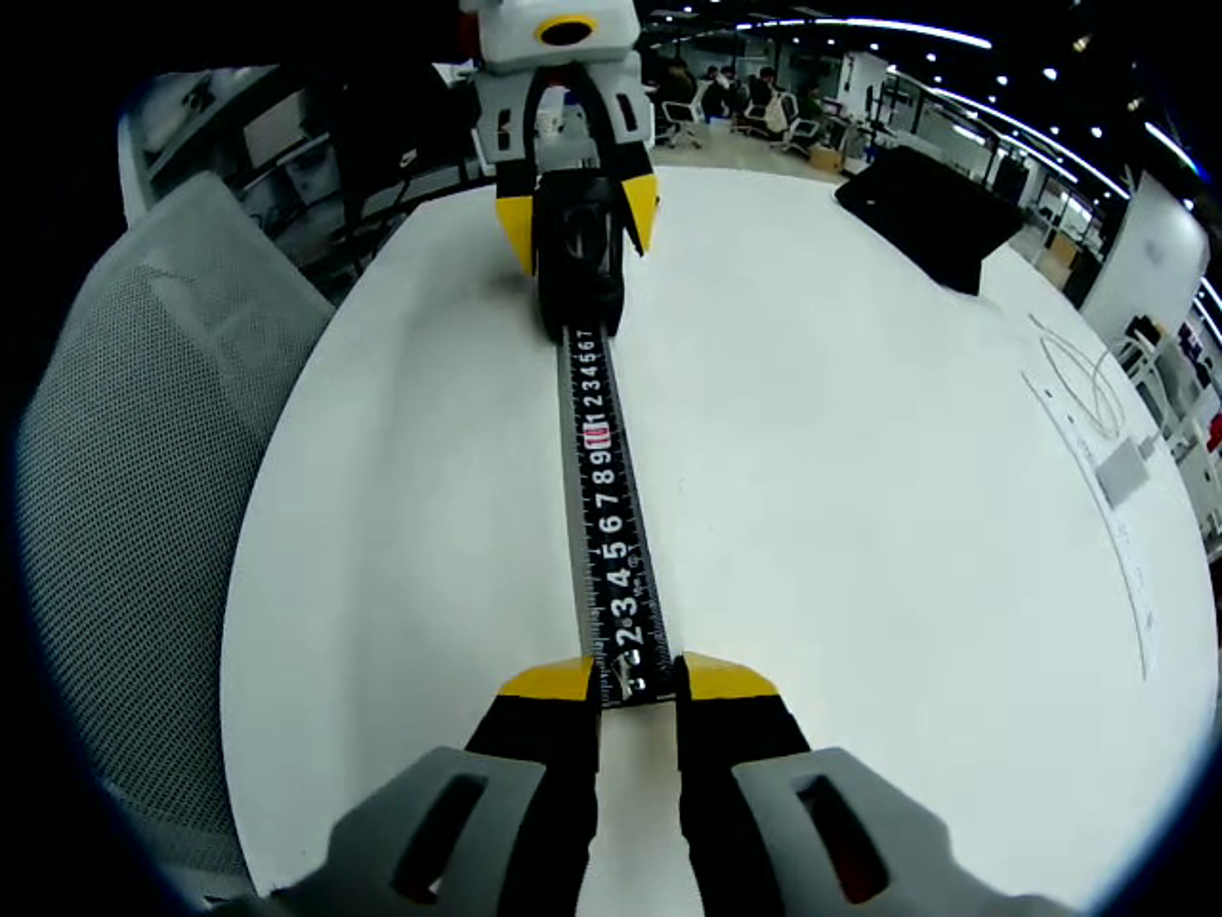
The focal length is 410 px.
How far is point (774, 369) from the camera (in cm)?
20.3
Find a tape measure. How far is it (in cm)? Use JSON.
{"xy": [613, 581], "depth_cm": 13.2}
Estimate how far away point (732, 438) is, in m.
0.177
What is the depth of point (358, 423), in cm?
18.8
